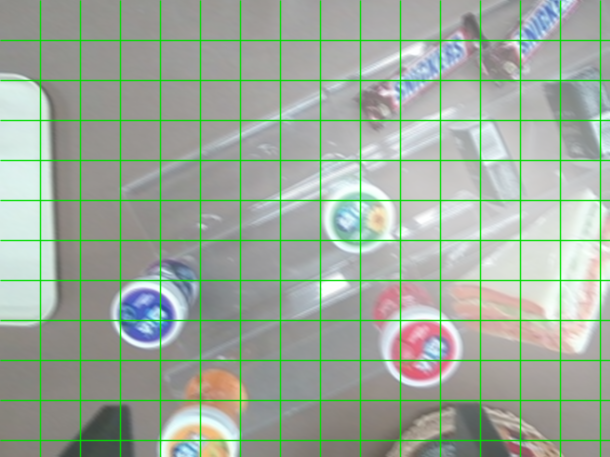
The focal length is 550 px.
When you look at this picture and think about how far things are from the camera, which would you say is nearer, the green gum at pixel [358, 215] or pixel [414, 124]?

The green gum at pixel [358, 215]

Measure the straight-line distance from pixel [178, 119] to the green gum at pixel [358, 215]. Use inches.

10.1 inches

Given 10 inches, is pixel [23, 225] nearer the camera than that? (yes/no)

No

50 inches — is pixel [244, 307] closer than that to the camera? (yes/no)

Yes

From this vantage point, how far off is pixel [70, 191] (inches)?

23.6 inches

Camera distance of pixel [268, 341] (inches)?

24.5 inches

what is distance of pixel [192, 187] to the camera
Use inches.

23.5 inches

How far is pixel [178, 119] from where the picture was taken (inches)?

23.0 inches

